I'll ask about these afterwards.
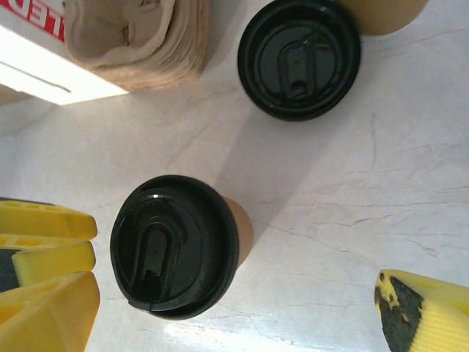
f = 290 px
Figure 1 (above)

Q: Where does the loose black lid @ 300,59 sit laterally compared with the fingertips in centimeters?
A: 5.3 cm to the right
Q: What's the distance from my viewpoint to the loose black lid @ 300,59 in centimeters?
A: around 22.8 cm
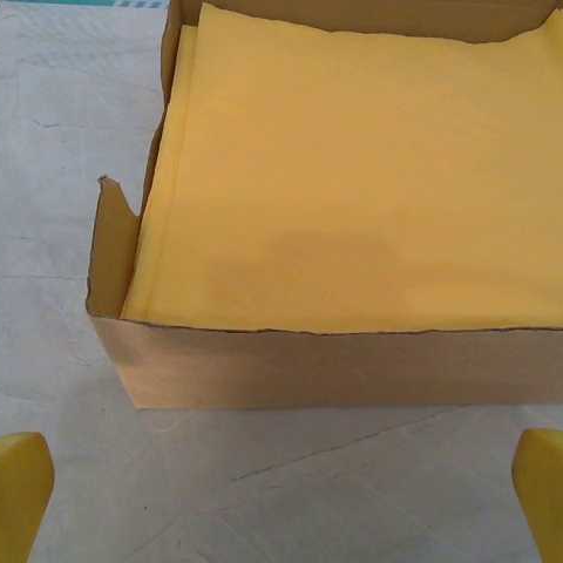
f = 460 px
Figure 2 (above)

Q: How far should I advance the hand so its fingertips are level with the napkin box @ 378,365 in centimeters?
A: around 3.8 cm
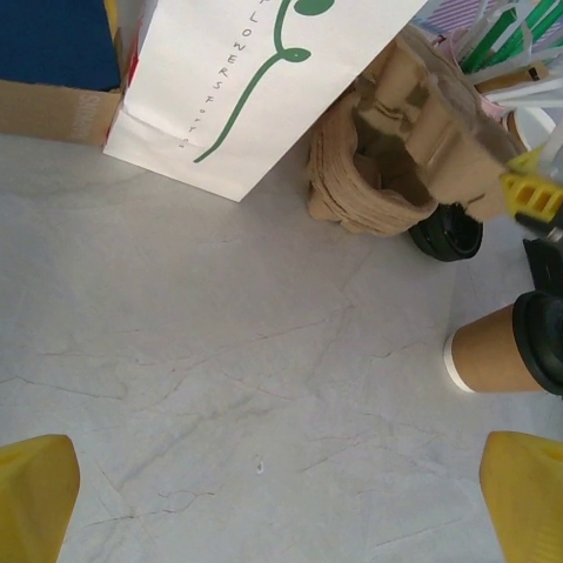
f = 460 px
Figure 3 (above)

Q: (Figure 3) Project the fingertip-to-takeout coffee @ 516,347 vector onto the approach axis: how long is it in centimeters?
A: around 24.3 cm
